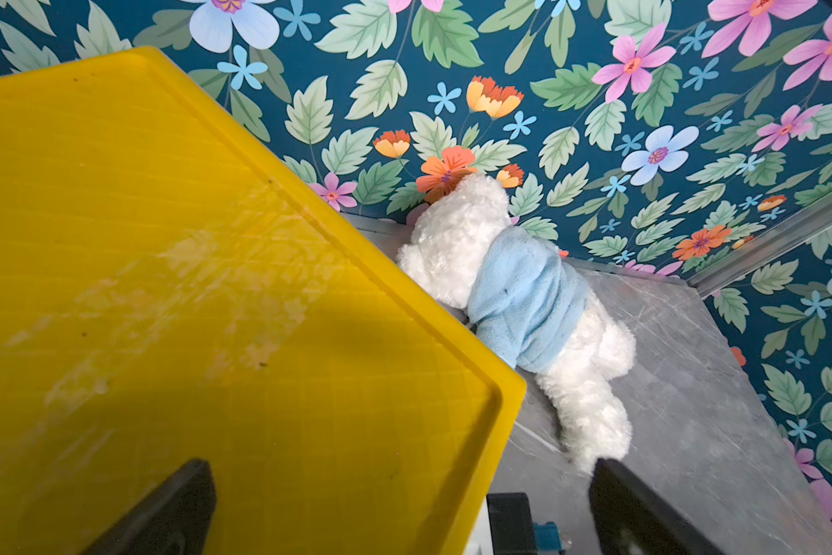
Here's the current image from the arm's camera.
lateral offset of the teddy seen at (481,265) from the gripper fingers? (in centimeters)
Right 7.0 centimetres.

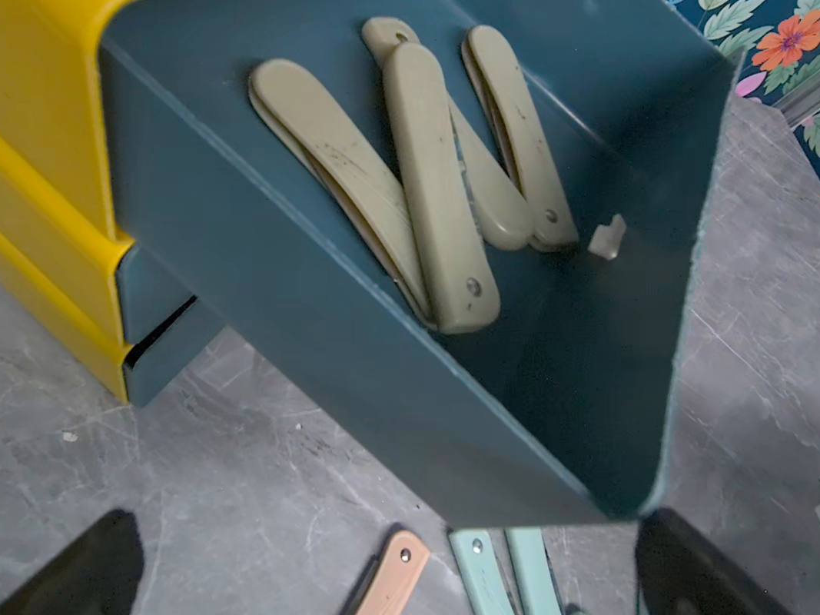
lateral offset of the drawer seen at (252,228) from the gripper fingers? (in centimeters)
Left 2.8 centimetres.

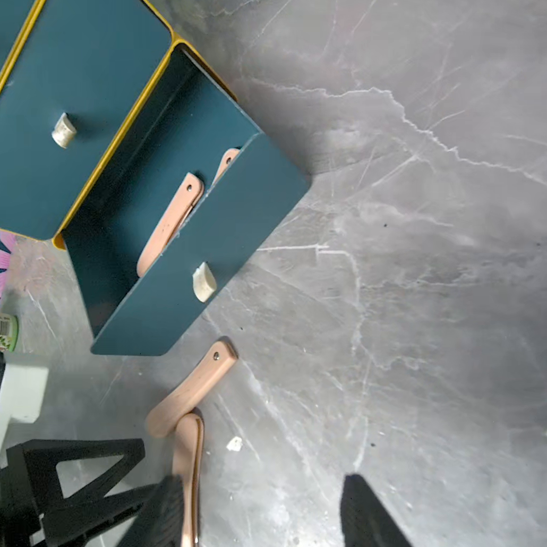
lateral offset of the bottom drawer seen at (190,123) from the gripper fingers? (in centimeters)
Left 6.0 centimetres.

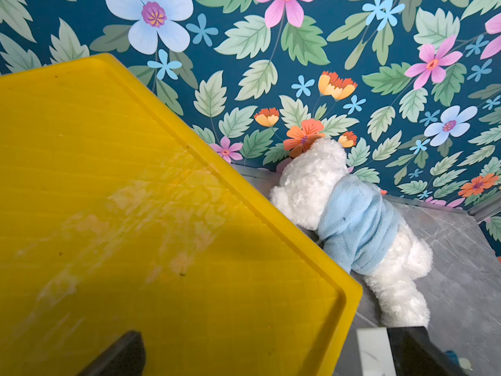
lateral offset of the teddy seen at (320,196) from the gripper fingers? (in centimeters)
Right 6.1 centimetres.

